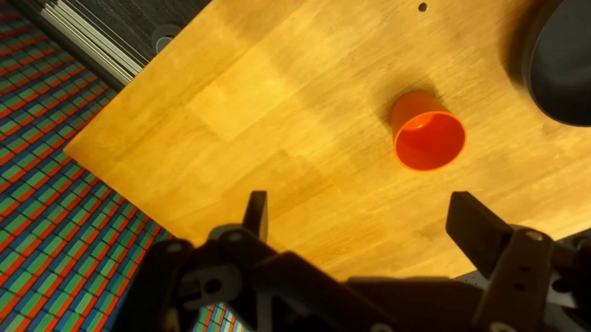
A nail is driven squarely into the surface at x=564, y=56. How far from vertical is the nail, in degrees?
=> Approx. 6°.
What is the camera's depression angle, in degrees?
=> Approx. 56°.
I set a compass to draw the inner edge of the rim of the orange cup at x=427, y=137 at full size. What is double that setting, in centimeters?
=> Approx. 7.0 centimetres.
